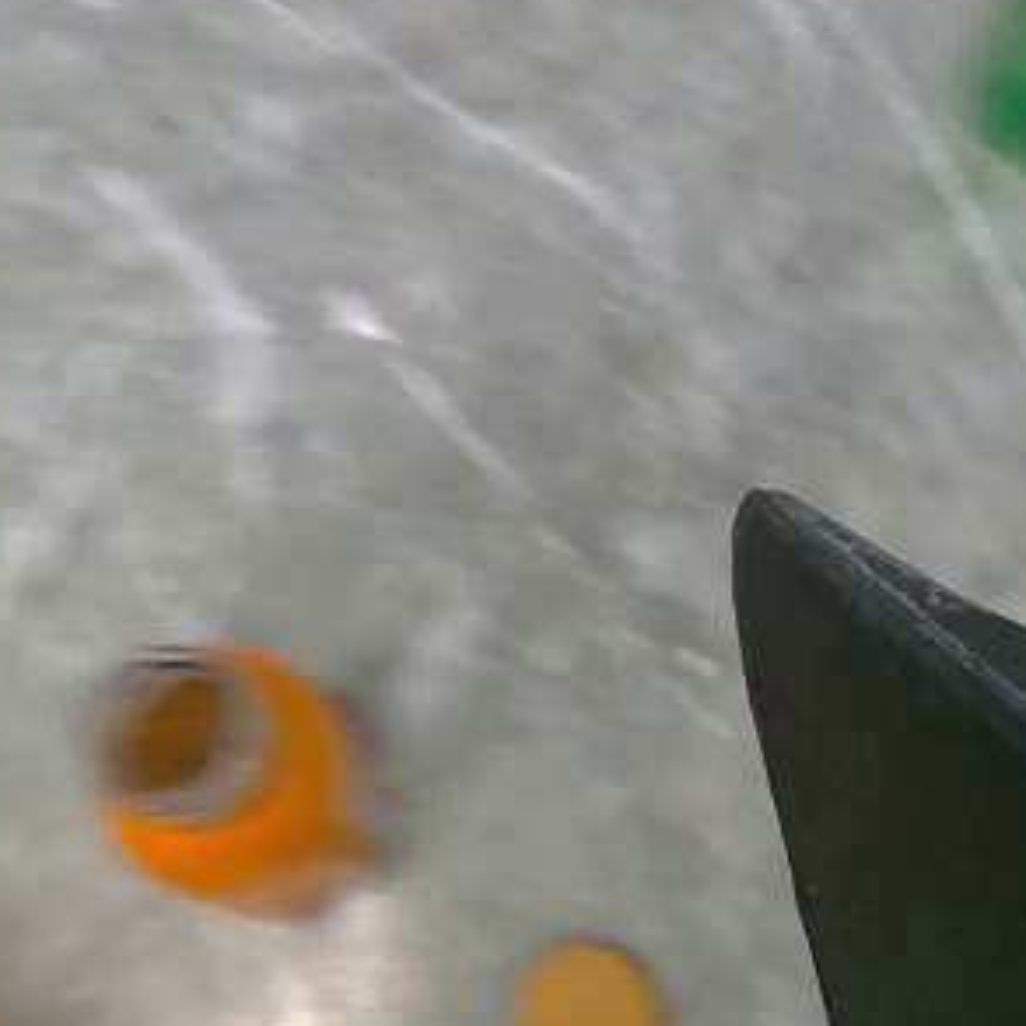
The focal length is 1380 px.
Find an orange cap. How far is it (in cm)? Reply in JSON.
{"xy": [586, 1017], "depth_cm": 36.4}
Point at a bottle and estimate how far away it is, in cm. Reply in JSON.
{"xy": [222, 772], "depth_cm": 30.5}
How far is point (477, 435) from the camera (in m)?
0.454
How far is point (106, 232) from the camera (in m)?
0.508
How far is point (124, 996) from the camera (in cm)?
38.8
